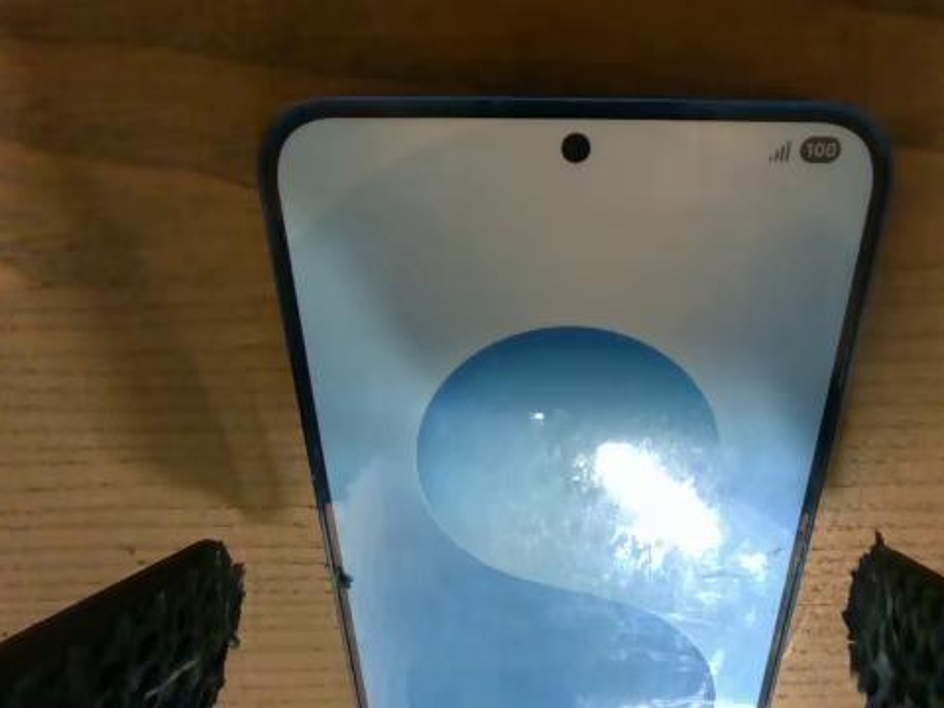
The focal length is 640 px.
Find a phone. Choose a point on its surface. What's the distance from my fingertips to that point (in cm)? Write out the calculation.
Where the fingertips would meet: pixel (543, 580), depth ≈ 9.5 cm
Phone: pixel (573, 268), depth ≈ 8.2 cm
Ahead = object depth − fingertip depth = 8.2 − 9.5 = -1.3 cm
Right of the fingertips ≈ 0.4 cm
Down from the fingertips ≈ -4.5 cm
Distance = √(ahead² + right² + down²) = √((-1.3)² + 0.4² + (-4.5)²) = 4.7 cm
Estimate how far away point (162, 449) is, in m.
0.100
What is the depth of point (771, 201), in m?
0.078
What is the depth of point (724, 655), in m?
0.112
